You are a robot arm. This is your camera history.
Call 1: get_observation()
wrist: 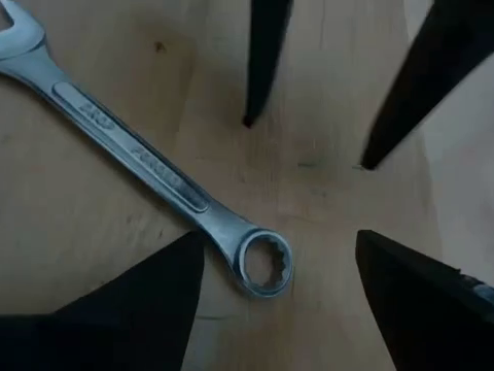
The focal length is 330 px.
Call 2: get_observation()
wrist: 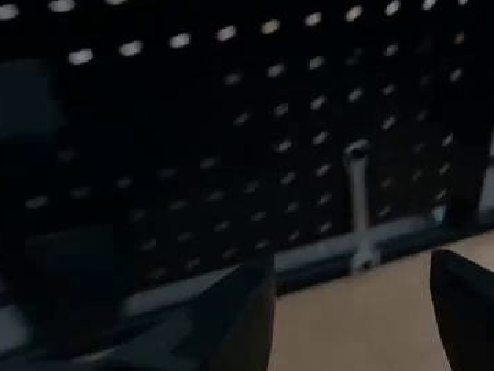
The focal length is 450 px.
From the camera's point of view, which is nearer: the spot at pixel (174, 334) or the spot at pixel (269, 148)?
the spot at pixel (174, 334)
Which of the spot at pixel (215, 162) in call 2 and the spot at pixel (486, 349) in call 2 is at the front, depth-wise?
the spot at pixel (486, 349) in call 2
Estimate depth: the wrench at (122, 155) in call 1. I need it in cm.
around 10.7 cm
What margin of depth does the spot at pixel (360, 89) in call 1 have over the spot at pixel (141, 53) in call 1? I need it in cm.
around 4.5 cm
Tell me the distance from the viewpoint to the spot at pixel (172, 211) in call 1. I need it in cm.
around 11.1 cm
